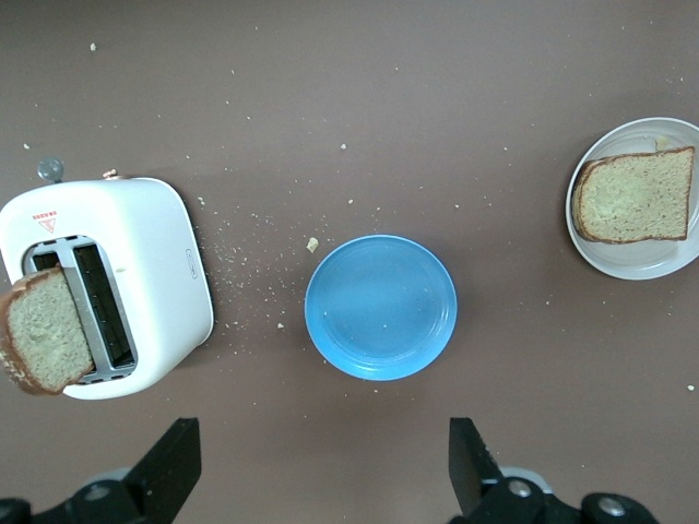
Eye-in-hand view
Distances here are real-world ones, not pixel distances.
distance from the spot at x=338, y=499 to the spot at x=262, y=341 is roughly 10.7 inches
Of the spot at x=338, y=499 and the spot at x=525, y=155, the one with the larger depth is the spot at x=338, y=499.
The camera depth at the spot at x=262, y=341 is 23.1 inches.
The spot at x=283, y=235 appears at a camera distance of 21.9 inches.
